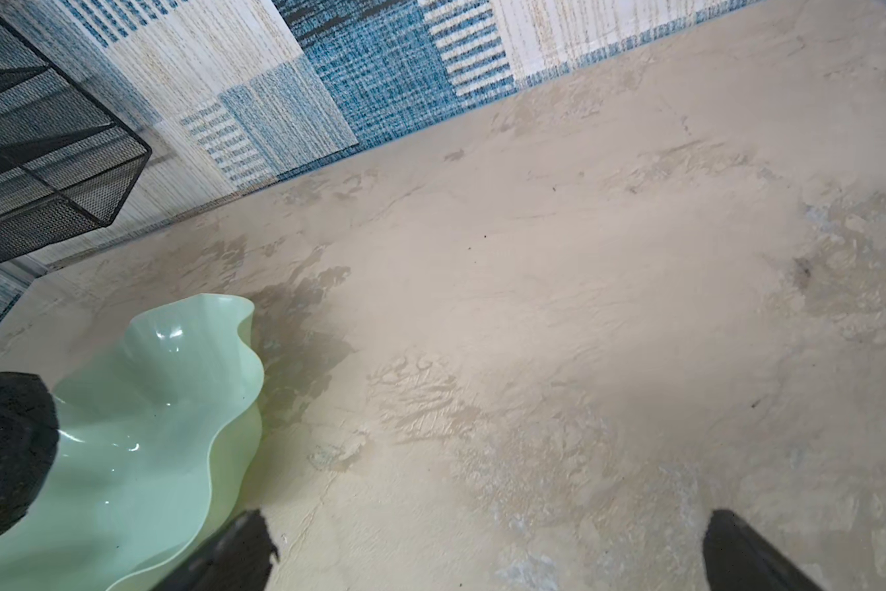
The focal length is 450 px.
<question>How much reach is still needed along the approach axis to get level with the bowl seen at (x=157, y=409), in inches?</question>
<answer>around 9.2in</answer>
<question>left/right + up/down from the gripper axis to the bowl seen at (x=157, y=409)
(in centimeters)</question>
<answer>left by 27.4cm / down by 16.7cm</answer>
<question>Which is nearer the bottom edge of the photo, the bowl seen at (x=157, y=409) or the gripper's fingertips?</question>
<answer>the gripper's fingertips</answer>
